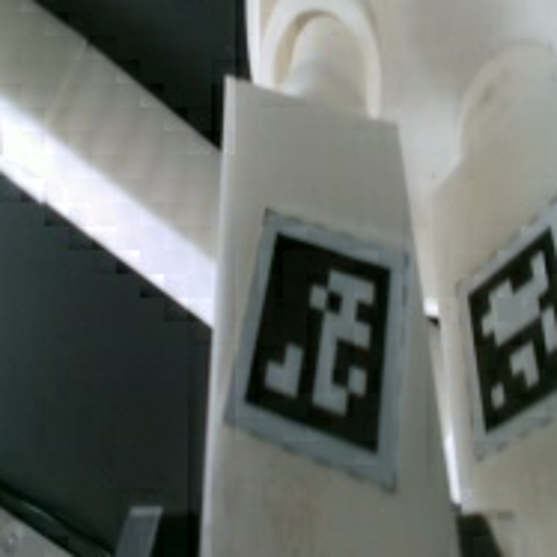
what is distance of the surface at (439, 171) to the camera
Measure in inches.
6.1 in or so.
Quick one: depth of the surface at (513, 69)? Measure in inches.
Roughly 4.9 in from the viewpoint.
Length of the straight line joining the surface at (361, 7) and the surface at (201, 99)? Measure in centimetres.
I'd say 7.7 cm.
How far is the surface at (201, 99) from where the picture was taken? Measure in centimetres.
About 17.3 cm.
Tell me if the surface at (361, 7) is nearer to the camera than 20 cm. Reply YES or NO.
YES
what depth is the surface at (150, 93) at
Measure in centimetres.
Close to 17.6 cm.
